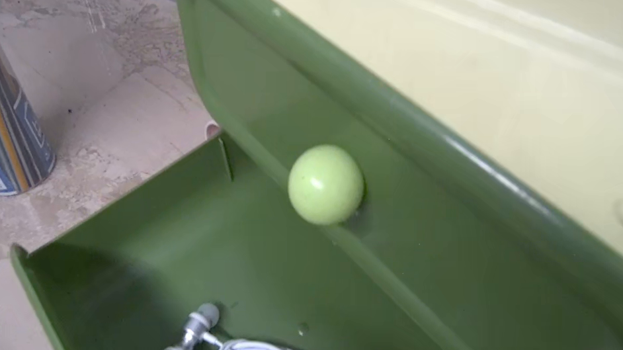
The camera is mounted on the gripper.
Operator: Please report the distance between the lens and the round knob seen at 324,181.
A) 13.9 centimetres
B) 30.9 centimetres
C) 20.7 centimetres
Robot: A)
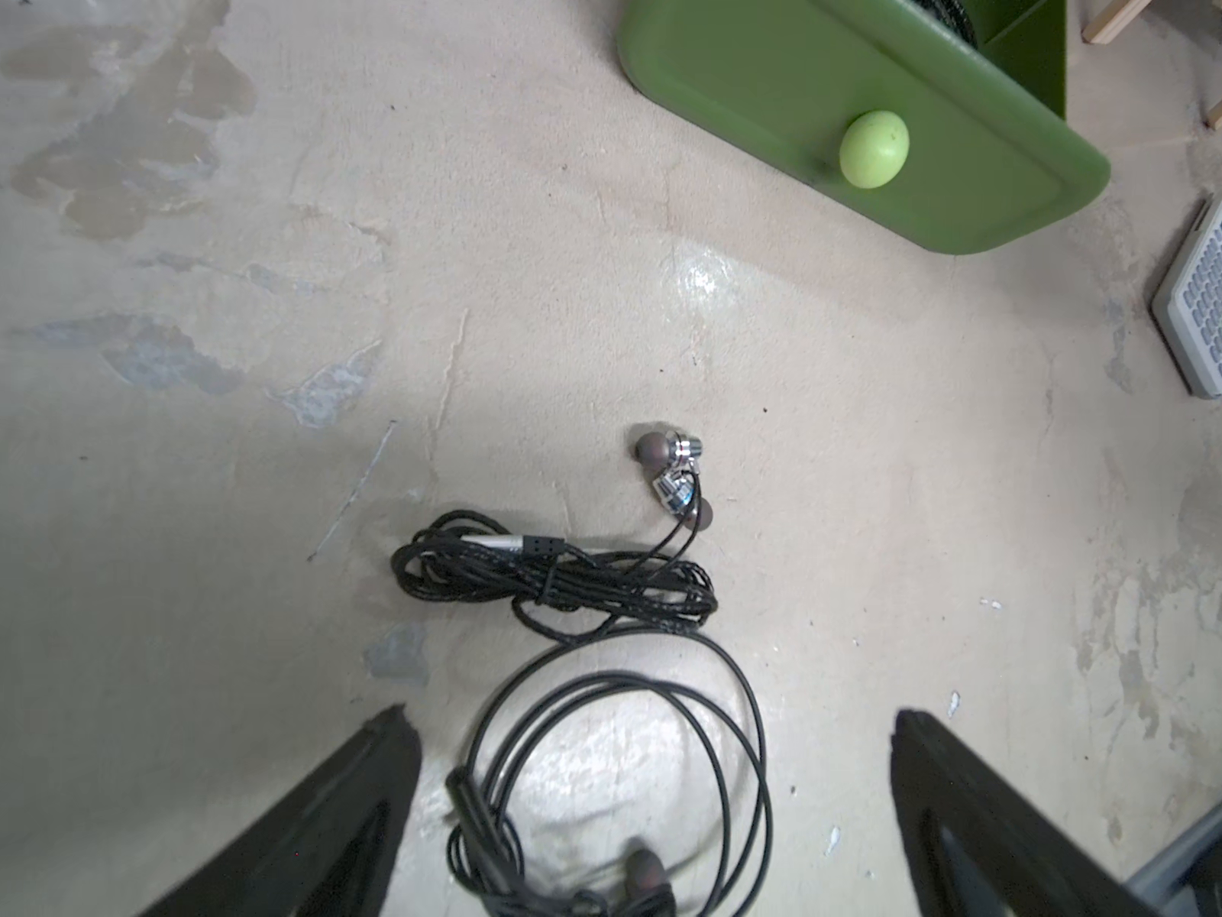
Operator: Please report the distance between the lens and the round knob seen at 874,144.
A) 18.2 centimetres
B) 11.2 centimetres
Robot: A)
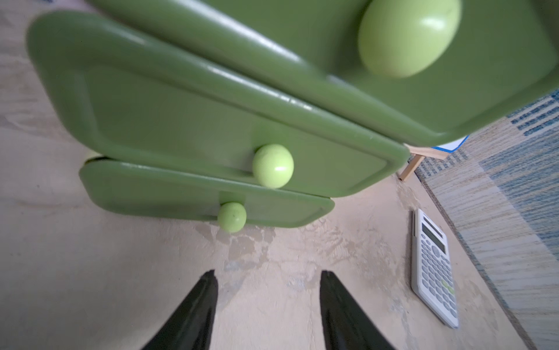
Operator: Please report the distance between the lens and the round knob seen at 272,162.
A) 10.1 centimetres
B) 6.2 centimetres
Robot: A)
